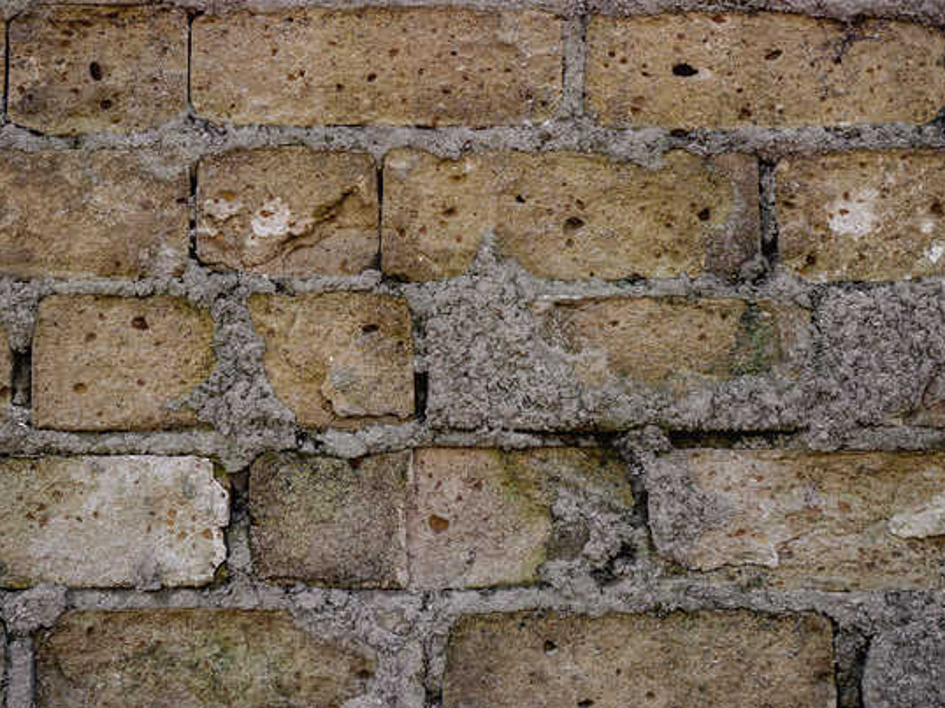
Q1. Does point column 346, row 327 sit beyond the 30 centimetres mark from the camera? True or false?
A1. true

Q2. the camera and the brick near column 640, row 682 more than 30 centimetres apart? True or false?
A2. true

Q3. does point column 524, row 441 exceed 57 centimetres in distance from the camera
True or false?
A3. true

